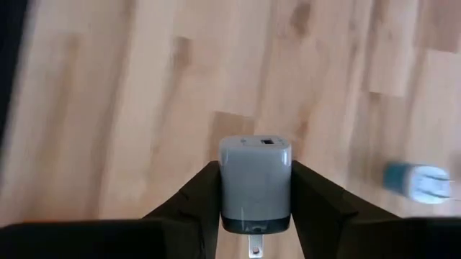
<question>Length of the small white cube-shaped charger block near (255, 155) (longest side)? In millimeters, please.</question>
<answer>I'd say 40mm.</answer>
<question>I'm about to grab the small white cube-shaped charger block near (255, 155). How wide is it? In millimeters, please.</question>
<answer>The small white cube-shaped charger block near (255, 155): about 27mm.</answer>
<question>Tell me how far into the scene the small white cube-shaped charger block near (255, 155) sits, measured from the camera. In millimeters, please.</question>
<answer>88mm, roughly.</answer>
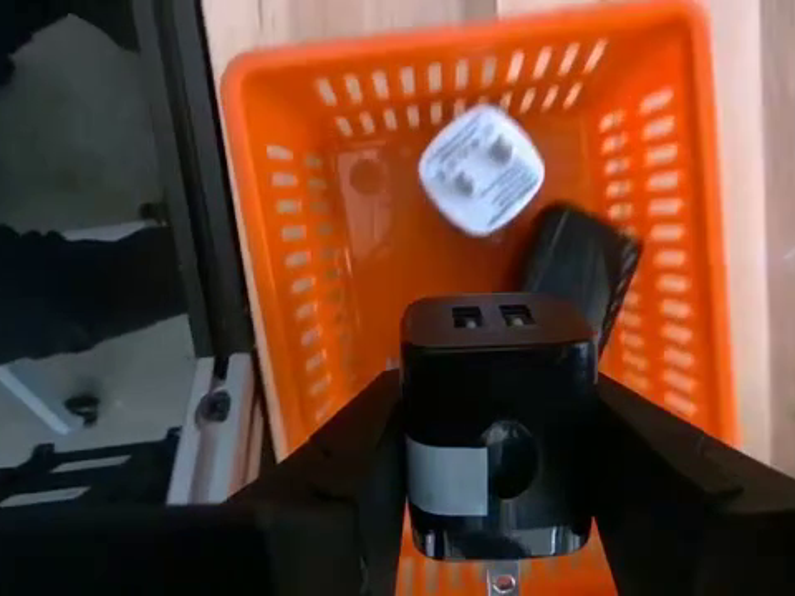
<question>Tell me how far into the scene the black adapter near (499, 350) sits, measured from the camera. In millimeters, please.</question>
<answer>84mm, roughly.</answer>
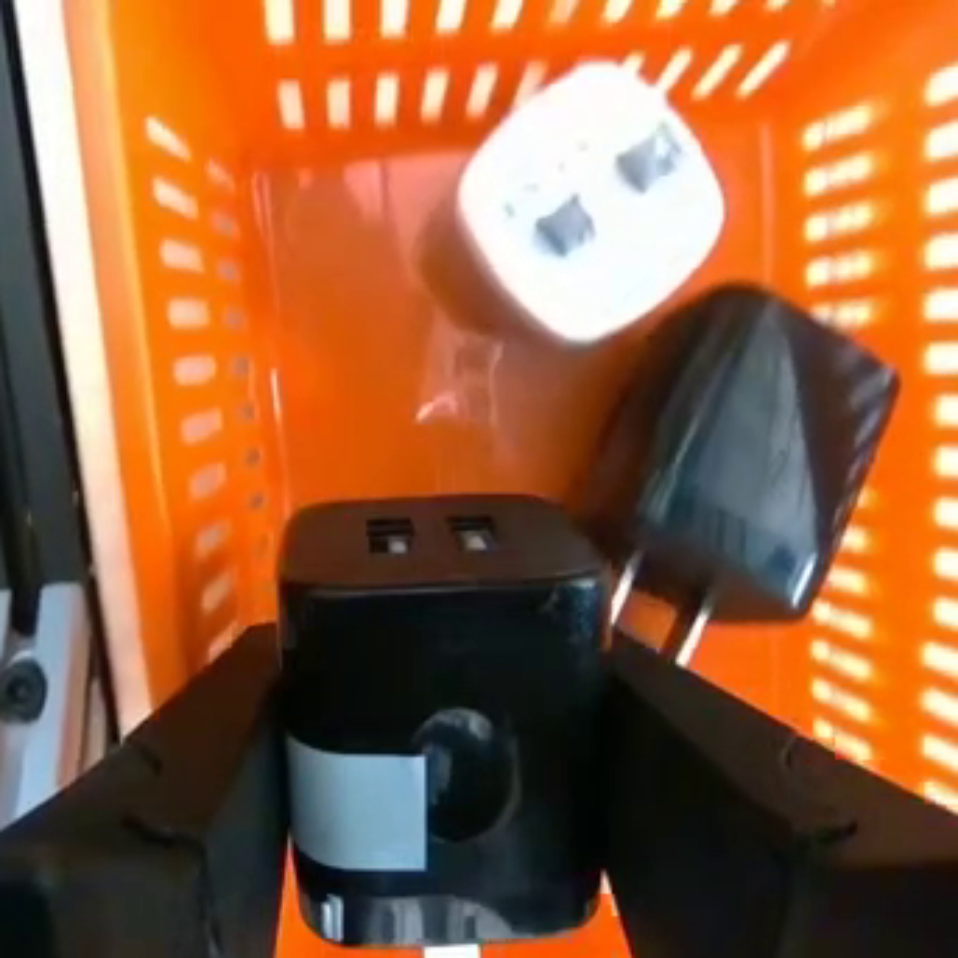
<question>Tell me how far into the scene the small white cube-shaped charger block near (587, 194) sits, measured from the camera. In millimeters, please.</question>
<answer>117mm, roughly.</answer>
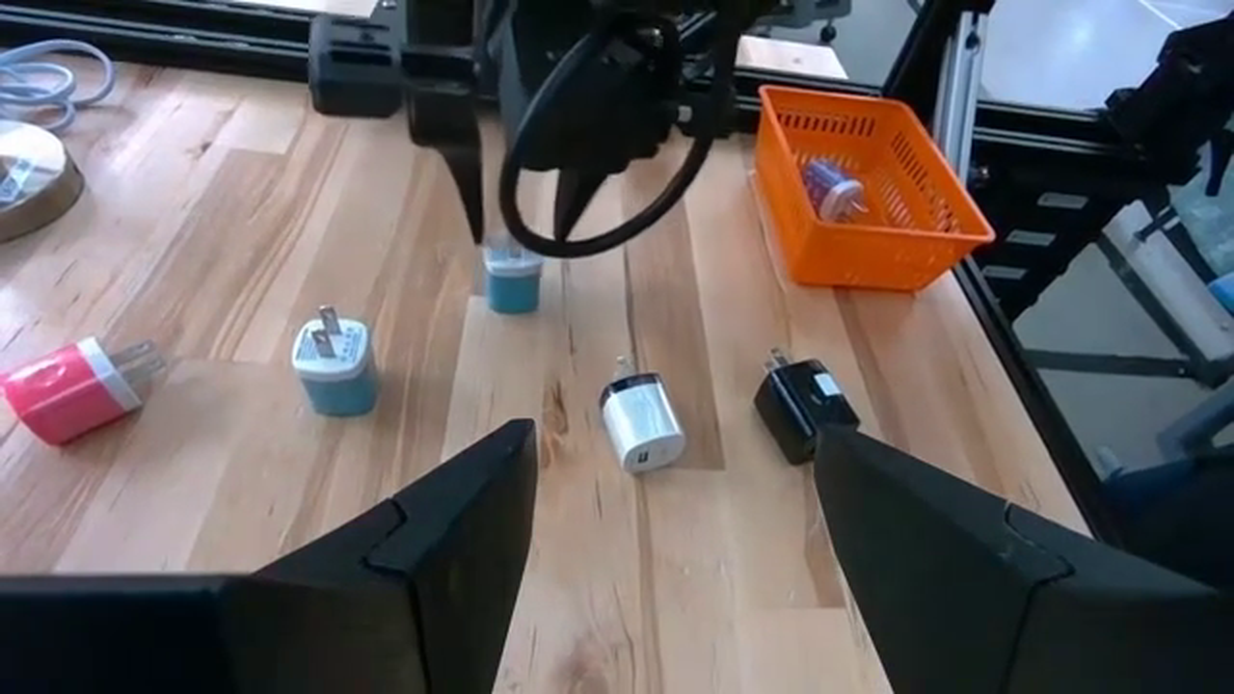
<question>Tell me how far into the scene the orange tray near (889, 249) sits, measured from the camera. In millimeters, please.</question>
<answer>359mm, roughly.</answer>
